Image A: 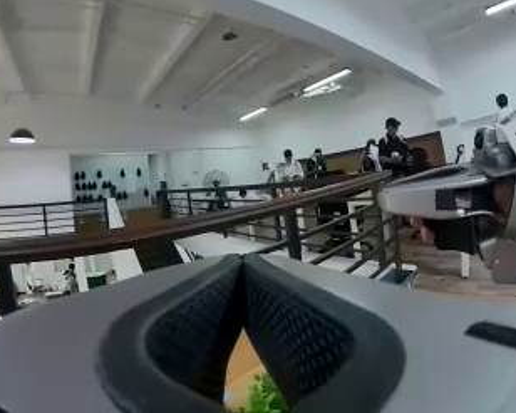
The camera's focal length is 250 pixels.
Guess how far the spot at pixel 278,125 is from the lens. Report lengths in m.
The z-distance from the camera to the spot at pixel 278,125 is 6.45 metres.

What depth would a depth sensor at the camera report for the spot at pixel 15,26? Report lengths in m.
The distance between the lens and the spot at pixel 15,26 is 2.20 metres.

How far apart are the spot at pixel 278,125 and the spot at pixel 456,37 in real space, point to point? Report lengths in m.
From the spot at pixel 278,125 to the spot at pixel 456,37 it is 4.74 metres.

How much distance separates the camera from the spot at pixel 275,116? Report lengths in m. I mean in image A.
The spot at pixel 275,116 sits 6.43 metres from the camera.

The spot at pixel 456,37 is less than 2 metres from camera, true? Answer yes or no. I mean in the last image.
no

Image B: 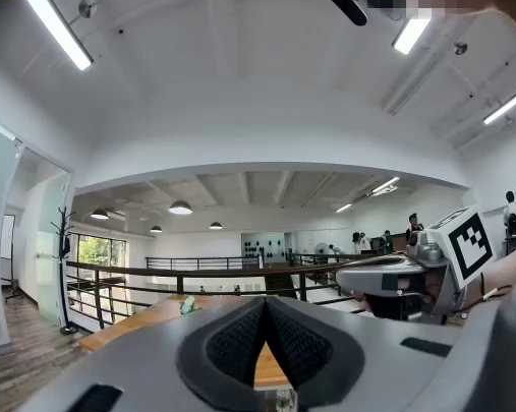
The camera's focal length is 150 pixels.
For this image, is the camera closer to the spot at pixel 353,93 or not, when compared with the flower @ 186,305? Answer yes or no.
no

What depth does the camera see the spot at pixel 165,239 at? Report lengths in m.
The range from the camera to the spot at pixel 165,239 is 6.72 metres.

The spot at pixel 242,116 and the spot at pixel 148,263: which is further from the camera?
Of the spot at pixel 242,116 and the spot at pixel 148,263, the one with the larger depth is the spot at pixel 148,263.

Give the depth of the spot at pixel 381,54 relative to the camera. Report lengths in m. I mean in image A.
The estimated depth of the spot at pixel 381,54 from the camera is 2.22 metres.

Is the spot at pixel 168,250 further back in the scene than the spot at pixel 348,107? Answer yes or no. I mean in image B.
yes

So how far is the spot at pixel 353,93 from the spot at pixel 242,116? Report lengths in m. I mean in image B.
The actual distance between the spot at pixel 353,93 and the spot at pixel 242,116 is close to 2.13 metres.

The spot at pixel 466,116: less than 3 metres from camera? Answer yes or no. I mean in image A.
no

